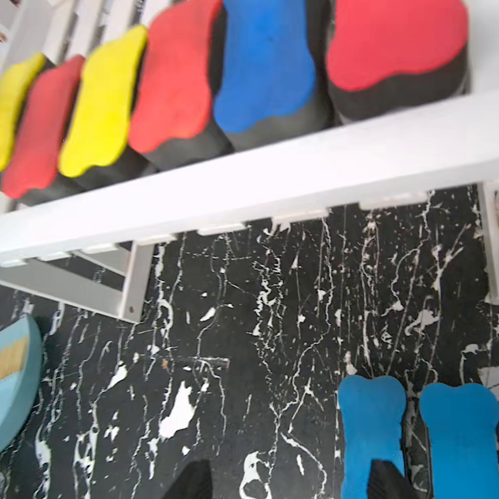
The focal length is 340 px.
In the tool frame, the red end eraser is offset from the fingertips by 2.9 cm to the right, 10.5 cm up and 5.2 cm forward.
